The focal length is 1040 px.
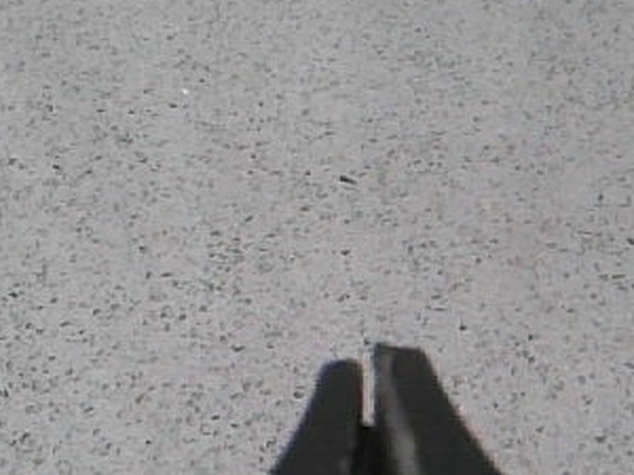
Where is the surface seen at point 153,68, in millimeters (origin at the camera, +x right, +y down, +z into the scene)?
(-66, -68, 418)

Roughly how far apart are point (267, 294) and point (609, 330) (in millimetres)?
109

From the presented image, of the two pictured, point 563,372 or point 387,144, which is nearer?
point 563,372

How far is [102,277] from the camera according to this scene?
34.9 cm

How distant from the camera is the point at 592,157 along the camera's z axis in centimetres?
37.3

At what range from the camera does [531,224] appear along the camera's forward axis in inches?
13.94

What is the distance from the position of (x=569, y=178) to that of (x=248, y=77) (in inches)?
5.22

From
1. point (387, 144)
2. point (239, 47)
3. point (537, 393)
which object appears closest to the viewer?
point (537, 393)

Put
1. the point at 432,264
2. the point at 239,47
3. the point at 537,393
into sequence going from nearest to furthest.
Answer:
the point at 537,393 < the point at 432,264 < the point at 239,47

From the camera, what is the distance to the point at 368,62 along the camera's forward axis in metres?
0.41

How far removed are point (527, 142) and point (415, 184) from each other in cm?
4.7

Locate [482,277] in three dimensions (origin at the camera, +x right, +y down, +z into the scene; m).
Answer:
(0.054, 0.013, 0.341)

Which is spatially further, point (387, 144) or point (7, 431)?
point (387, 144)

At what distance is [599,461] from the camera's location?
0.973ft

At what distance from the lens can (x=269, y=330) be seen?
1.087 feet

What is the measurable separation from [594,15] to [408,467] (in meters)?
0.37

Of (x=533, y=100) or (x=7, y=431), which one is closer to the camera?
(x=7, y=431)

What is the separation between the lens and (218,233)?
1.176 ft

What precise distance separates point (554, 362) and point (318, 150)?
0.391 ft

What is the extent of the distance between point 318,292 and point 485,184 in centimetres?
7.4

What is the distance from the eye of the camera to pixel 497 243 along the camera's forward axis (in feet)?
1.15

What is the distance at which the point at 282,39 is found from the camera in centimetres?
42.6

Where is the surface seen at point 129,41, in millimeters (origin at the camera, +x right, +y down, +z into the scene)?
(-78, -82, 430)
